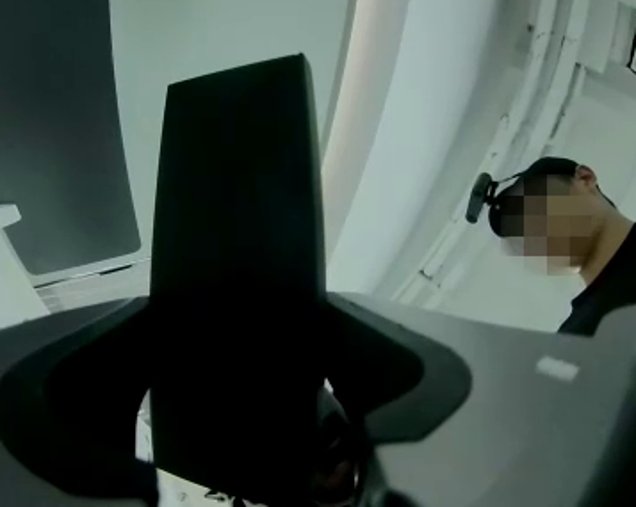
Q: Distance from camera: which is greater, the surface at (86, 207) or the case at (234, 251)? Format: JSON
A: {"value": "surface at (86, 207)"}
Q: Distance from camera: which is greater, the surface at (122, 185) or the surface at (97, 96)? Format: JSON
A: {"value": "surface at (122, 185)"}
Q: Distance from camera: which is greater, the surface at (16, 290) or the surface at (412, 191)? Format: JSON
A: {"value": "surface at (412, 191)"}
Q: Distance from camera: which is greater, the surface at (129, 246) or the surface at (476, 152)? Format: JSON
A: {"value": "surface at (476, 152)"}
